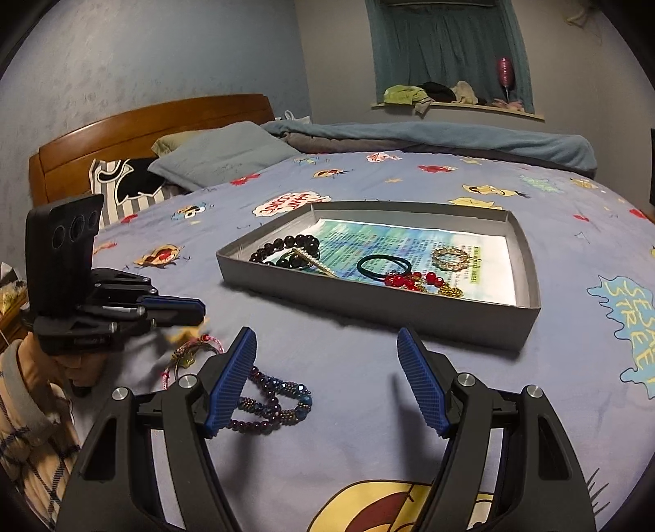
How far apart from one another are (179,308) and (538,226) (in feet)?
1.459

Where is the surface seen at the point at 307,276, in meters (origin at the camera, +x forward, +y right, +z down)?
(0.185, -0.012, 0.006)

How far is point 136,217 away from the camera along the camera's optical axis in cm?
68.2

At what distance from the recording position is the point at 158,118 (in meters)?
0.984

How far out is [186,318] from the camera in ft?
0.546

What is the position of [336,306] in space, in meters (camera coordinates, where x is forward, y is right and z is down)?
(0.186, 0.009, 0.028)

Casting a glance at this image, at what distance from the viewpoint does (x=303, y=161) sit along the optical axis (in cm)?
99.5

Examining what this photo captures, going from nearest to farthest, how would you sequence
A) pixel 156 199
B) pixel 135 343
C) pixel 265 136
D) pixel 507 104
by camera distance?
pixel 135 343 < pixel 156 199 < pixel 265 136 < pixel 507 104

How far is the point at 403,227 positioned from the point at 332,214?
11.1cm

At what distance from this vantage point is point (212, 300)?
0.243 metres

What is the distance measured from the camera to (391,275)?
0.213 meters

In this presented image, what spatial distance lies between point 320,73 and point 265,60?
0.668 m

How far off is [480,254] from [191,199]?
0.801 meters

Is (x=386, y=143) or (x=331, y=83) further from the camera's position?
(x=331, y=83)

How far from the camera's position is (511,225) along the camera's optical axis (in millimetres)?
223

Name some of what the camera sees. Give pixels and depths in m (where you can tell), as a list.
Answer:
- black hair tie [382,266]
- wooden headboard [143,122]: 0.914 m
- rolled blue blanket [450,135]: 0.930 m
- pink cord bracelet [192,348]
- purple bead bracelet [286,388]
- grey tray [368,303]: 0.167 m

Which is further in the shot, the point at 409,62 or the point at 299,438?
the point at 409,62

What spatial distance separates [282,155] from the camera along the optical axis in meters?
1.183
